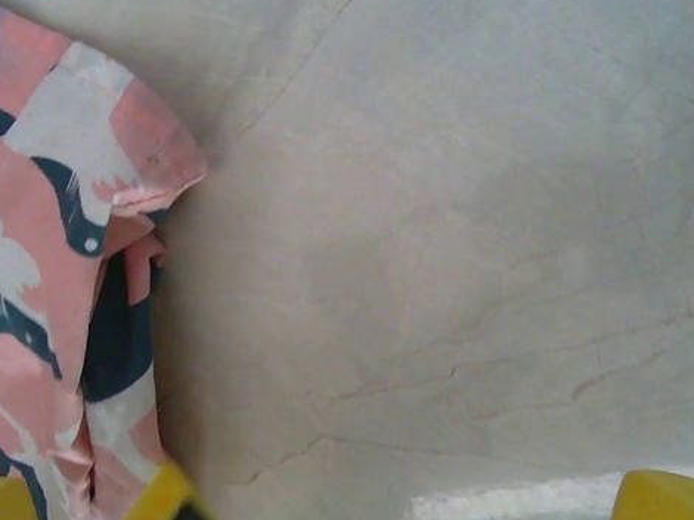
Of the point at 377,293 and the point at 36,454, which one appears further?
the point at 36,454

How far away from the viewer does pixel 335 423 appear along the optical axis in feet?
0.68

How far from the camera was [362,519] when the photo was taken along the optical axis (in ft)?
0.69

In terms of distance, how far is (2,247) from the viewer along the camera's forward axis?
207mm

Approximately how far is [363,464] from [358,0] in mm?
151

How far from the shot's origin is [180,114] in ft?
0.68

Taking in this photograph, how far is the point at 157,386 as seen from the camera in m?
0.25

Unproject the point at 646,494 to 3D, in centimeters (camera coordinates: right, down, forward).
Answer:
(4.4, 3.4, 8.5)

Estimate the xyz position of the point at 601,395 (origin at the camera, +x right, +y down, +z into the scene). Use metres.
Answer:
(0.069, 0.037, 0.160)

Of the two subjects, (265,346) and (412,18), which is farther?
(265,346)

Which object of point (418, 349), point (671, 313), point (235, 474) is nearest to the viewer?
point (671, 313)

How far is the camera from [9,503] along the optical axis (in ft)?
0.27

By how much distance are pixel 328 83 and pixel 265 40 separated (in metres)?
0.03

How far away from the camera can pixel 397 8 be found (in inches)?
6.34

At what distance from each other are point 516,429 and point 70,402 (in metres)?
0.15

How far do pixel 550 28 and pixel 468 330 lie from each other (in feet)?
0.27

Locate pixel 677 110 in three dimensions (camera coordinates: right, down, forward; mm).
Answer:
(75, -34, 137)

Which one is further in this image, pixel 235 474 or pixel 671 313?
pixel 235 474

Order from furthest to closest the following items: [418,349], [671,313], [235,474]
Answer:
[235,474]
[418,349]
[671,313]

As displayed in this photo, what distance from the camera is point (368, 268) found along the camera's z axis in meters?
0.18

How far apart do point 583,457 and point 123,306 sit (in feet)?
0.52

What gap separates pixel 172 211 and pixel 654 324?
0.542 feet

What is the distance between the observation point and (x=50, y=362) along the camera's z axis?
20.5 cm
